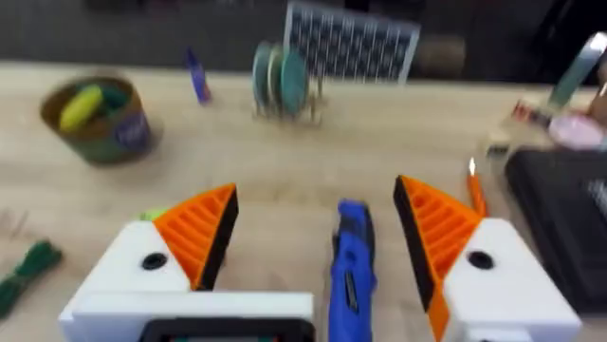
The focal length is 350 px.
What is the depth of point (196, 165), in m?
0.573
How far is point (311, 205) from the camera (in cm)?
51.9
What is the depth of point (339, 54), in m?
0.925
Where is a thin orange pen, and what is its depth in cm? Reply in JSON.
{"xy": [474, 185], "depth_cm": 52.8}
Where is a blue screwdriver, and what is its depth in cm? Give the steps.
Pixel: (353, 256)
Edges: (330, 269), (374, 272)
Apparent span = √((374 - 330)² + (272 - 269)²) = 44 px
Actual span ≈ 5.3 cm
Distance = focal length · actual span / apparent span = 350 · 5.3 / 44 = 42.2 cm
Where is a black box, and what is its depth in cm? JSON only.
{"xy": [564, 218], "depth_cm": 43.4}
